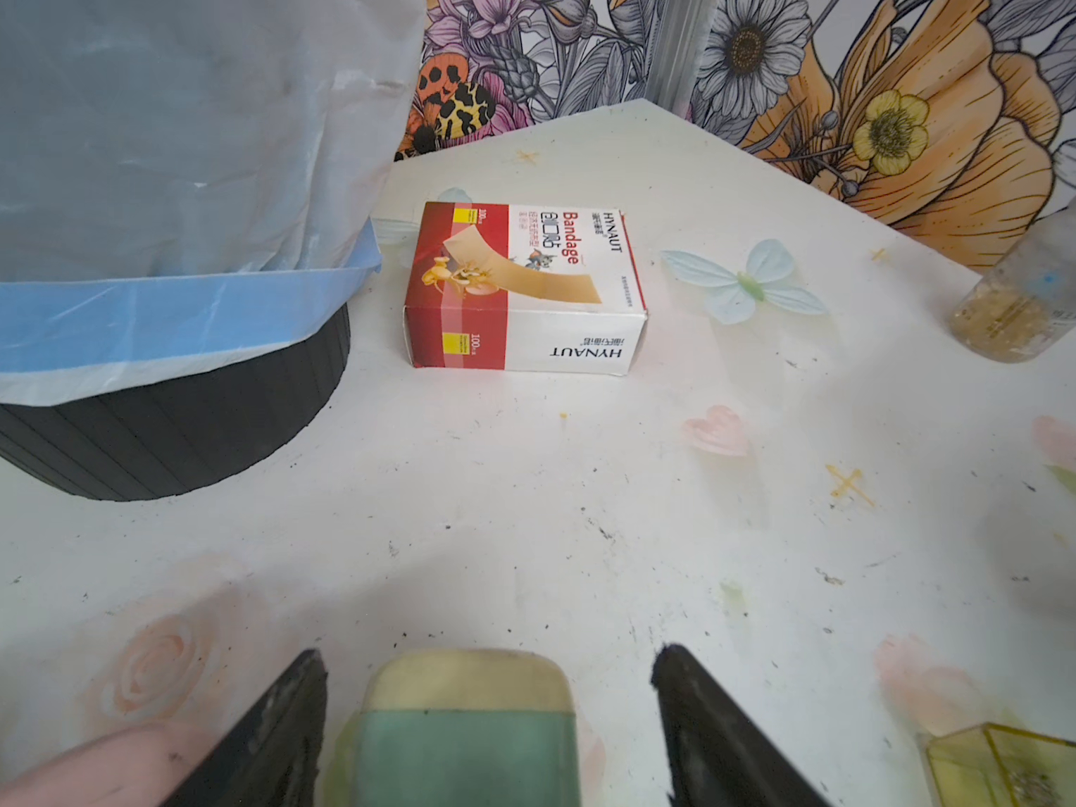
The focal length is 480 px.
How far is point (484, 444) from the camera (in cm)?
25.6
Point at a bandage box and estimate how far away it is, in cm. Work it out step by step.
Pixel: (524, 294)
Edges: (409, 283), (641, 292)
Apparent span = √((641 - 409)² + (292 - 283)²) = 232 px
Physical span ≈ 13.0 cm
Depth = focal length × physical span / apparent span = 480 × 13.0 / 232 = 26.9 cm
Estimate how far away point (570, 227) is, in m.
0.306
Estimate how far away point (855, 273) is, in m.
0.360
